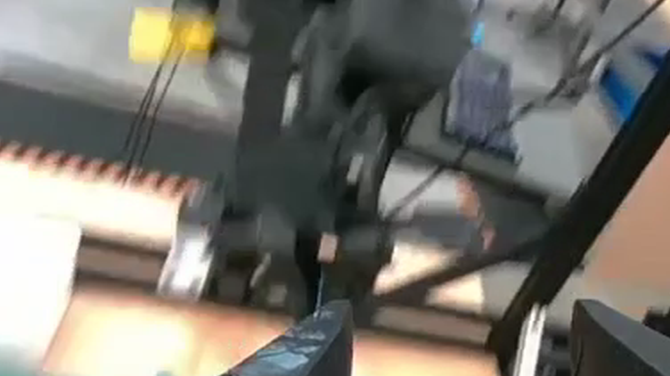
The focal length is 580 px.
farther item, the spot at pixel (629, 56) vs the spot at pixel (412, 330): spot at pixel (629, 56)
sensor-to-spot at pixel (180, 341) distance (inches): 26.2
range to the spot at pixel (408, 284) (inches): 27.8
which nearer the spot at pixel (211, 278) vs the spot at pixel (163, 134): spot at pixel (211, 278)
the spot at pixel (214, 259) camera distance (inches): 29.1
the spot at pixel (163, 134)–the spot at pixel (211, 278) distance (inches): 34.6
